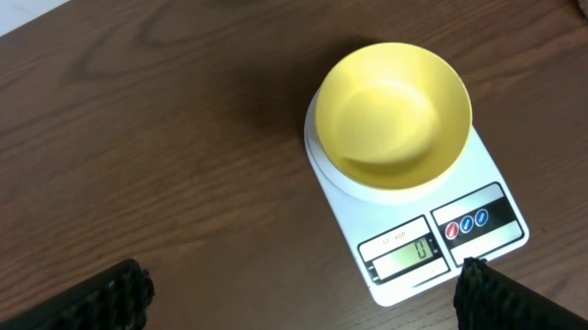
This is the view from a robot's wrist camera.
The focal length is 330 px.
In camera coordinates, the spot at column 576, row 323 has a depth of 58 millimetres.
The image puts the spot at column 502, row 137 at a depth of 314 millimetres.
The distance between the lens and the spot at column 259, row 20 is 376 millimetres.
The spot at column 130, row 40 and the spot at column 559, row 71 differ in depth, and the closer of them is the spot at column 559, row 71.
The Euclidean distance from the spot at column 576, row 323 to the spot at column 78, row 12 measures 525 millimetres.
